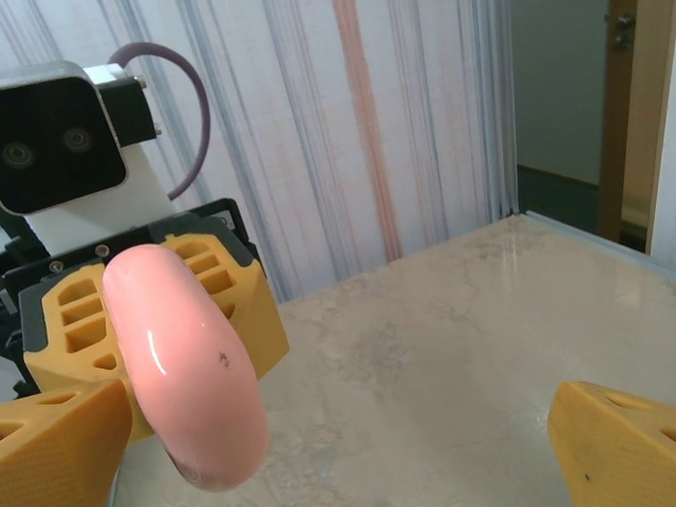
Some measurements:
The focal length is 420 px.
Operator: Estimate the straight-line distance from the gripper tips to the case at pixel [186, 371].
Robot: The gap between the jaw tips and the case at pixel [186, 371] is about 34 mm.
